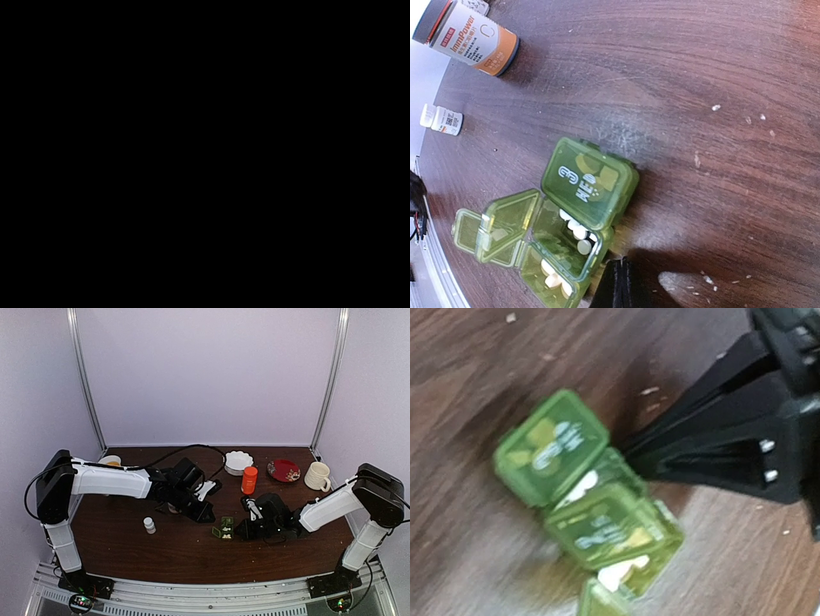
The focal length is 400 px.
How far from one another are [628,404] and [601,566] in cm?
8.1

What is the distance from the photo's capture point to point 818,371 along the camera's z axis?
13.1 cm

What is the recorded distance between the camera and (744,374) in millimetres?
146

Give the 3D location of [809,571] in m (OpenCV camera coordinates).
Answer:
(0.137, 0.077, 0.248)

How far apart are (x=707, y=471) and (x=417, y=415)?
126 millimetres

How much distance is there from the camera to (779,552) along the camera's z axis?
234 millimetres

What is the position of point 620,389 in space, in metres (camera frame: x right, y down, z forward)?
(0.003, -0.035, 0.189)

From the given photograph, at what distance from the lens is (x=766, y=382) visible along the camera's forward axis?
134 millimetres

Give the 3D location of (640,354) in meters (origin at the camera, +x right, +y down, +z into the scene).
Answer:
(0.013, -0.055, 0.197)

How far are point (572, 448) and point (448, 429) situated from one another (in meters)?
0.05

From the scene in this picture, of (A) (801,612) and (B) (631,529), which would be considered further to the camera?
(A) (801,612)

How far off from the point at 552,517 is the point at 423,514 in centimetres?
5.3

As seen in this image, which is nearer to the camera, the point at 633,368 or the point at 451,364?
the point at 451,364

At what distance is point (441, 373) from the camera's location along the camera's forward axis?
15.0 cm

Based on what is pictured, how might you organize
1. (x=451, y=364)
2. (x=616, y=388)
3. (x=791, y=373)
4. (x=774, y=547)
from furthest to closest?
(x=774, y=547) > (x=616, y=388) > (x=451, y=364) > (x=791, y=373)

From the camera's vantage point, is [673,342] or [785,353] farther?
[673,342]

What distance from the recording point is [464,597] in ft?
0.48

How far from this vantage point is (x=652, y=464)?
168 millimetres

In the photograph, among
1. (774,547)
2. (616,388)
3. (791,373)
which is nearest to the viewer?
(791,373)

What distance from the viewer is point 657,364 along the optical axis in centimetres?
20.1

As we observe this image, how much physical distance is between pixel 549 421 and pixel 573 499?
3.0 centimetres

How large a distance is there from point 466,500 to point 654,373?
0.364ft

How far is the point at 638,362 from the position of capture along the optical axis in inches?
7.69
